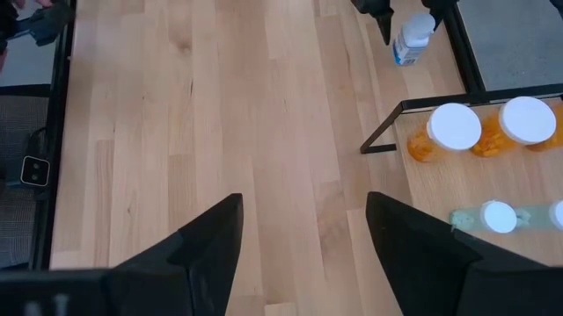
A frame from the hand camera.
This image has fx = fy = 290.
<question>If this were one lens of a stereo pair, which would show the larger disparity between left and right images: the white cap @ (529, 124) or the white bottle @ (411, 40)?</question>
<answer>the white cap</answer>
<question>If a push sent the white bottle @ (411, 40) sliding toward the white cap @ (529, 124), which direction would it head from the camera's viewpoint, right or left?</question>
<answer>right</answer>
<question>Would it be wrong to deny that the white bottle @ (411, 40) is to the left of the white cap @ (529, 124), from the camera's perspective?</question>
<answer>yes</answer>
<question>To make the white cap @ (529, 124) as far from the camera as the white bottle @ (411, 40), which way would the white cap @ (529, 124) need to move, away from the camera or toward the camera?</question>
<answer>away from the camera</answer>
